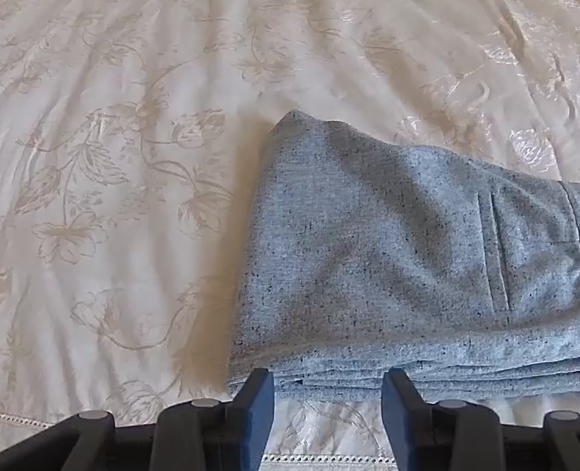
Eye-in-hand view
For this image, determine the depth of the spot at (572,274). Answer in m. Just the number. 0.335
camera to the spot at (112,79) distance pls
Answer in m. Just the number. 0.579
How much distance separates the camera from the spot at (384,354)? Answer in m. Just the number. 0.301
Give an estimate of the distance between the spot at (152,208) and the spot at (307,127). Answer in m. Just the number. 0.155
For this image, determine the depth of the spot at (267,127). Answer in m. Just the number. 0.498
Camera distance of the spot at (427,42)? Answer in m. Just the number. 0.578
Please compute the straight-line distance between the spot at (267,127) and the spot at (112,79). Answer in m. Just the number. 0.227
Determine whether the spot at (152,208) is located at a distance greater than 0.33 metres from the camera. Yes
